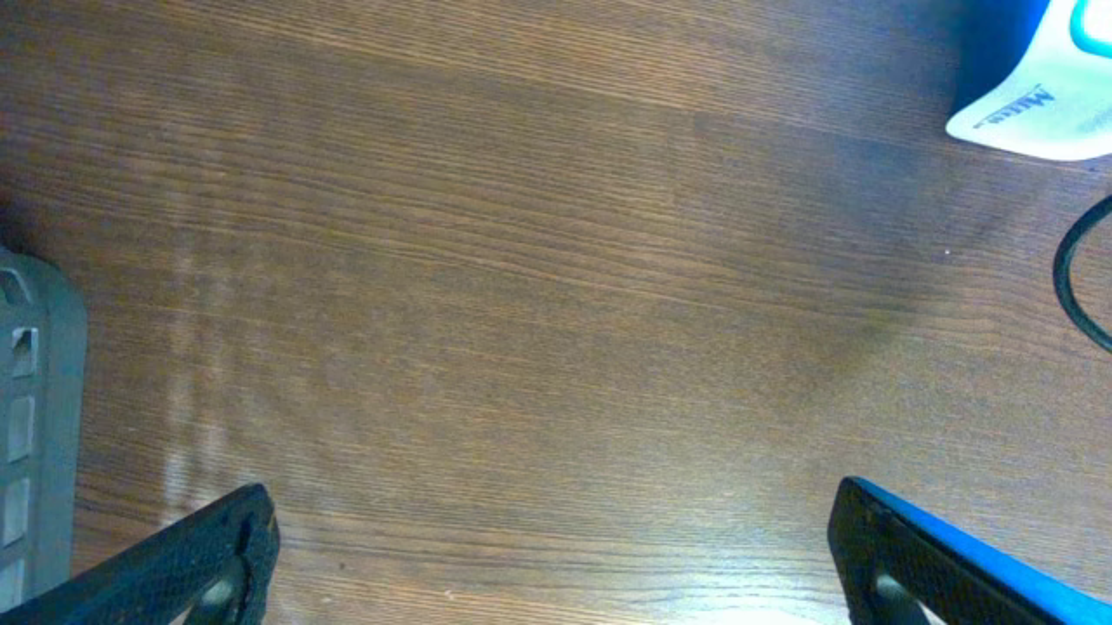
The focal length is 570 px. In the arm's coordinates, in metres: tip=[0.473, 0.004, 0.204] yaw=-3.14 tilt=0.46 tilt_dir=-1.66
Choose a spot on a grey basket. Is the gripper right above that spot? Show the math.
Grey basket: pixel (44, 337)
Going straight down, the gripper lands at: (537, 377)
Offset right in the image ≈ -0.233 m
Offset up in the image ≈ 0.020 m
Image right, in the arm's axes = (cos(yaw), sin(yaw)) = (cos(-3.14), sin(-3.14)) = (-1.000, -0.002)
Image up, in the arm's axes = (-sin(yaw), cos(yaw)) = (0.002, -1.000)
Move = offset right * image right + offset up * image up = -0.233 * (-1.000, -0.002) + 0.020 * (0.002, -1.000) = (0.233, -0.020) m
New position = tip + move = (0.473, 0.004) + (0.233, -0.020) = (0.706, -0.016) m
Length of the move = sqrt(0.233^2 + (-0.020)^2) = 0.234 m
Lined up (within 0.02 m)? 0.234 >= 0.02, so no
